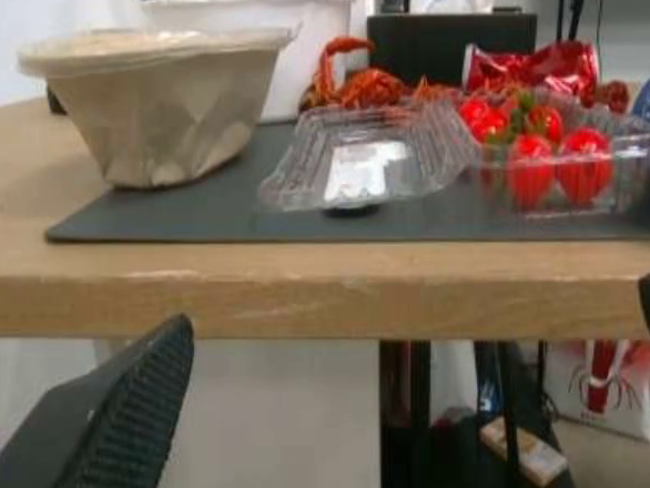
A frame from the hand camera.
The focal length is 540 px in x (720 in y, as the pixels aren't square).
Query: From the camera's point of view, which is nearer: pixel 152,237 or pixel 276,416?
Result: pixel 152,237
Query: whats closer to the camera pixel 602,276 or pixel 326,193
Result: pixel 602,276
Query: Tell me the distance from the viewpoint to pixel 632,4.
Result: 263.2 cm
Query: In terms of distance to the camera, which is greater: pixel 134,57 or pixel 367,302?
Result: pixel 134,57
